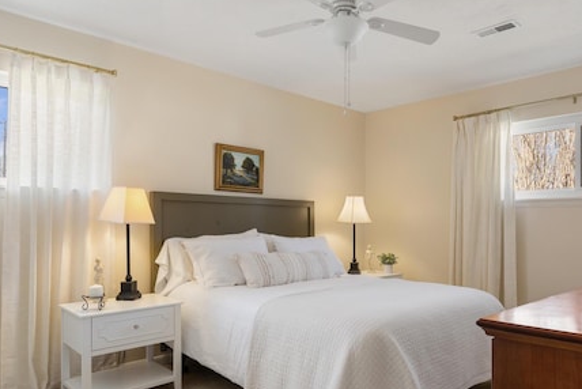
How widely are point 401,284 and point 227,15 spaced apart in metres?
2.20

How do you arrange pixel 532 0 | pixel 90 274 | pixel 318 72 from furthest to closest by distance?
1. pixel 318 72
2. pixel 90 274
3. pixel 532 0

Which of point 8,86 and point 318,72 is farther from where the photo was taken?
point 318,72

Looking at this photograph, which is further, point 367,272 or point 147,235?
point 367,272

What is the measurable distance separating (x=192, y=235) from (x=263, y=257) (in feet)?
2.58

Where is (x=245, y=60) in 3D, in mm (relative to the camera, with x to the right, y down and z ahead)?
(-362, -1102, 3737)

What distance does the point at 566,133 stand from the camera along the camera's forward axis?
3672mm

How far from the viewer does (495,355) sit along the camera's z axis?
1.04 m

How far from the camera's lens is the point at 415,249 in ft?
15.2

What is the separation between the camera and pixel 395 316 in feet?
7.02

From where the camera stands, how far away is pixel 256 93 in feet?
14.0

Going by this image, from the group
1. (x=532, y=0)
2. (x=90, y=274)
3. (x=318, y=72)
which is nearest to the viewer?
(x=532, y=0)

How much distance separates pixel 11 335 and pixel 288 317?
182 centimetres

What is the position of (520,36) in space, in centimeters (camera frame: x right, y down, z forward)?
(166, -114, 306)

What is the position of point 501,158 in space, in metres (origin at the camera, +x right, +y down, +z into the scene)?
(1.96, -0.33, 3.88)

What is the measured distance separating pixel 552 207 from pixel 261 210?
2.65 meters

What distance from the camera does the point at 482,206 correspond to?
3.93 metres

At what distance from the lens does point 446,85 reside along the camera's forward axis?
13.7 ft

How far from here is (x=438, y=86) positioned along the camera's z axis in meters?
4.23

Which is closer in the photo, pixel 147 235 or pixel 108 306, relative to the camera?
pixel 108 306

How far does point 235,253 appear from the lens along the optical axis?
330cm

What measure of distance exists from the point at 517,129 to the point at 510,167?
0.41m

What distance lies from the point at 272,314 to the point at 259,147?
7.13ft
